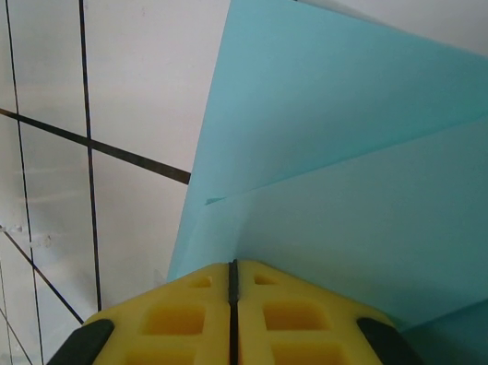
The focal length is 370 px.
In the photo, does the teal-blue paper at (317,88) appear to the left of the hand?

No.

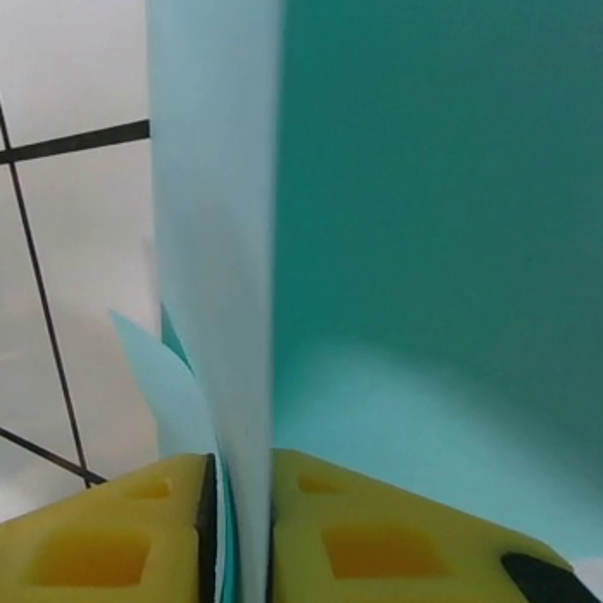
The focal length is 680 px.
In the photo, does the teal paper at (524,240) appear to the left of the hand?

No.

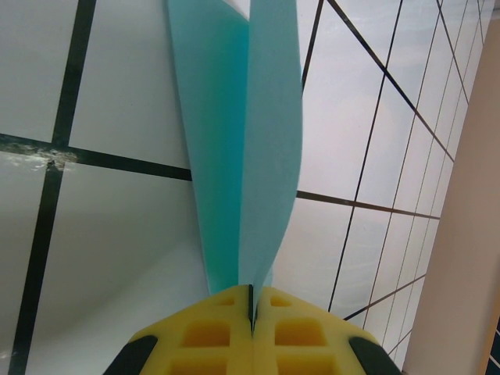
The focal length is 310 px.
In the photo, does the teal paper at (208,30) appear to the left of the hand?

Yes.

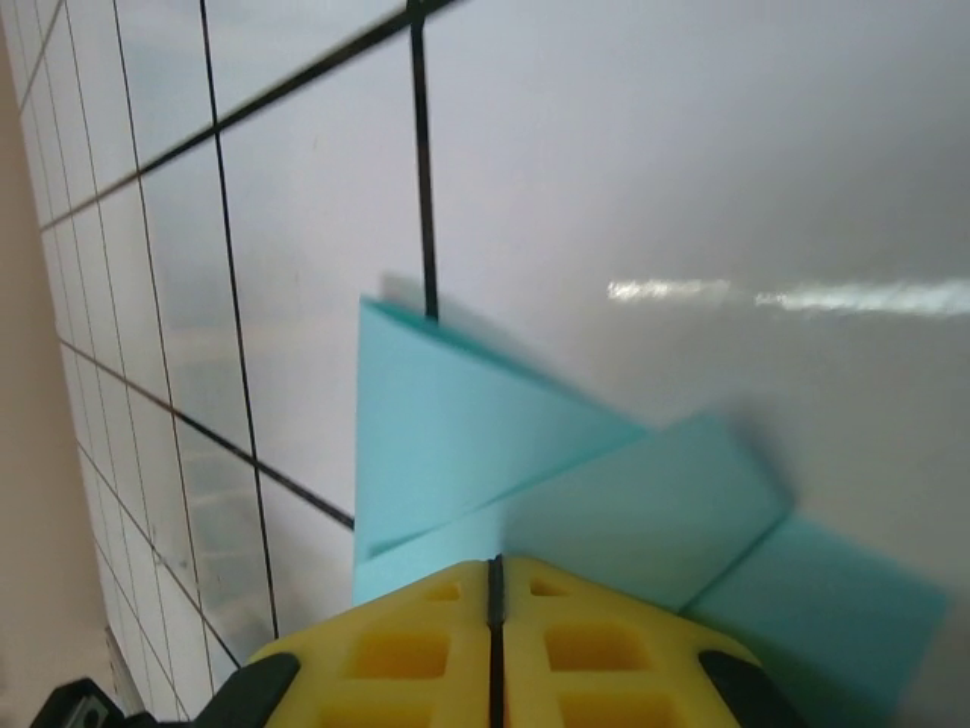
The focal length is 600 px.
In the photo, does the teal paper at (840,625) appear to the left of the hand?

No.

